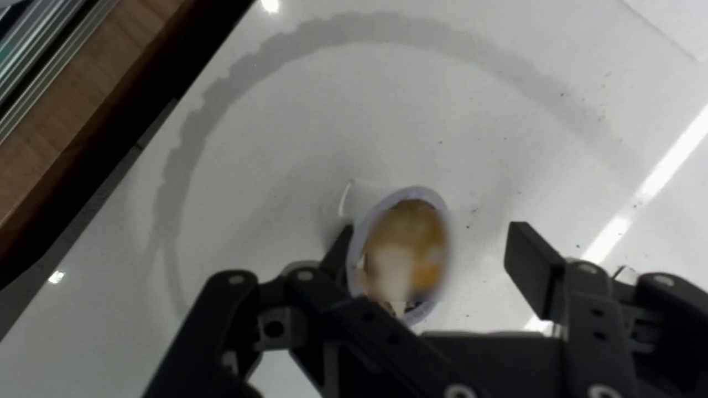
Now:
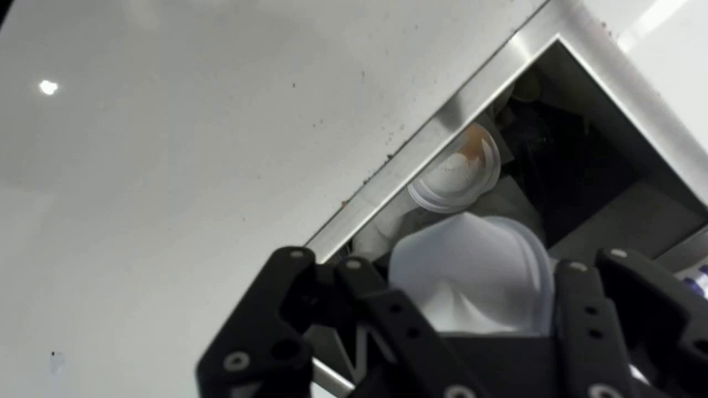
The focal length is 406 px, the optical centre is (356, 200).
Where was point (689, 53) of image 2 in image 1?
out of view
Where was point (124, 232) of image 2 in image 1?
out of view
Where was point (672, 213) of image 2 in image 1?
out of view
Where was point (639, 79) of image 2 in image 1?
out of view
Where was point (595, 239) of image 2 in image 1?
out of view
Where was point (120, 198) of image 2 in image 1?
out of view
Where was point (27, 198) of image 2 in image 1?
out of view
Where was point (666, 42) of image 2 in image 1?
out of view
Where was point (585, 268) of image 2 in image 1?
on the gripper
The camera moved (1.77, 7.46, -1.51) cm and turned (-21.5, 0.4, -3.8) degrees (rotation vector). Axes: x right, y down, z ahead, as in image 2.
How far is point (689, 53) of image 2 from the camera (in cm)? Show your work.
Match in image 1: out of view, so can't triangulate
Estimated depth ≈ 21.0 cm
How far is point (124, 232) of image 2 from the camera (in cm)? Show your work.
Match in image 1: out of view, so can't triangulate
Estimated depth ≈ 26.5 cm
